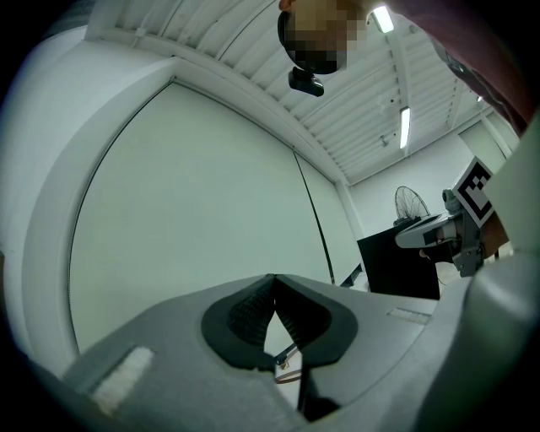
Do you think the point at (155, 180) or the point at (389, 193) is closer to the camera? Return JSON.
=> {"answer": "point at (155, 180)"}
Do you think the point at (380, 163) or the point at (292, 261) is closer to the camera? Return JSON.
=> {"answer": "point at (292, 261)"}
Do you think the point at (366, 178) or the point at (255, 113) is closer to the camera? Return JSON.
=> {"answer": "point at (255, 113)"}
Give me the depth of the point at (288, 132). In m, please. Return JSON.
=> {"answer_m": 1.6}
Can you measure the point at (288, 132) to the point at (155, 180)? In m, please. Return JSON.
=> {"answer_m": 1.7}
